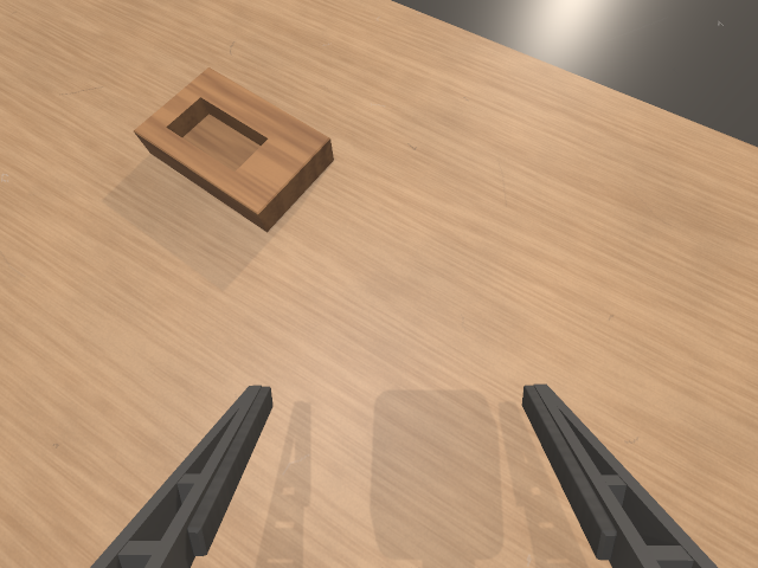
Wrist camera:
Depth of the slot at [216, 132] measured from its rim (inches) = 0.4 in
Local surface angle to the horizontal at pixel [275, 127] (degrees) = 0 degrees
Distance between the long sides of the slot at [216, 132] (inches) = 0.8 in
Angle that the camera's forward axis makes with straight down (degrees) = 22 degrees
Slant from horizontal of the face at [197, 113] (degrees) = 90 degrees
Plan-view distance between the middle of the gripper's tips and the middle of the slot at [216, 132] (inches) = 4.8 in
